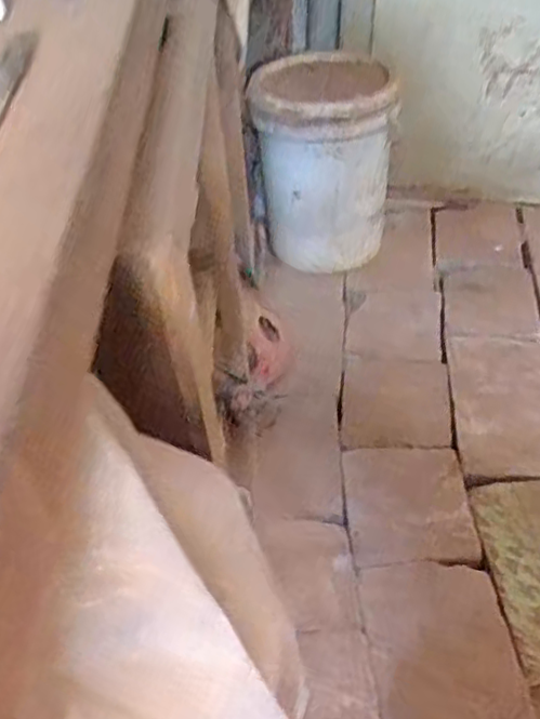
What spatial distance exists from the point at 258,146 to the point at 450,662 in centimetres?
108.9

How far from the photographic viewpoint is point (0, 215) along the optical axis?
244 mm

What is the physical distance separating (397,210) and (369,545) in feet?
3.120

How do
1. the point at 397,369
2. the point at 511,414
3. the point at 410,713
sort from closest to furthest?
the point at 410,713, the point at 511,414, the point at 397,369

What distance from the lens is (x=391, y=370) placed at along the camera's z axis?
1378 mm

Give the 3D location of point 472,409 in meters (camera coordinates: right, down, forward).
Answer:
(0.366, 0.091, 1.272)

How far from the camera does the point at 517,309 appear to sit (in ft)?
4.720

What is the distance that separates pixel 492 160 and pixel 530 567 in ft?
3.759

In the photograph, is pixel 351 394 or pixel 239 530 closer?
pixel 239 530

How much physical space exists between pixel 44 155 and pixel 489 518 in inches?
38.36

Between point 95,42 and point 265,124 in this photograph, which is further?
point 265,124

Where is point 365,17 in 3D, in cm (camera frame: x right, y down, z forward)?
(22.5, -77.9, 177.5)

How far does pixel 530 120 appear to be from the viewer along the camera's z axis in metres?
1.634

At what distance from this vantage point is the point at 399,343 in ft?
4.716

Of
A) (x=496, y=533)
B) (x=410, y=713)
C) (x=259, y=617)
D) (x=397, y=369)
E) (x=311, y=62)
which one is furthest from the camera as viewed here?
(x=311, y=62)

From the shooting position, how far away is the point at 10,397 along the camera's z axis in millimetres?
175

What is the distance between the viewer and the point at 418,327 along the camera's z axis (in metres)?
1.502

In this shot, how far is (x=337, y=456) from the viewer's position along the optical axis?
1.203 metres

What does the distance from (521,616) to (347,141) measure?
3.103 feet

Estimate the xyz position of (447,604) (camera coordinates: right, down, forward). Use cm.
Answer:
(26.0, 35.8, 99.1)

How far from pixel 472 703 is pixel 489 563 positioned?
22.4 centimetres

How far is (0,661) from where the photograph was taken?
0.712 feet

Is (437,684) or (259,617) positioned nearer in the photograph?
(259,617)
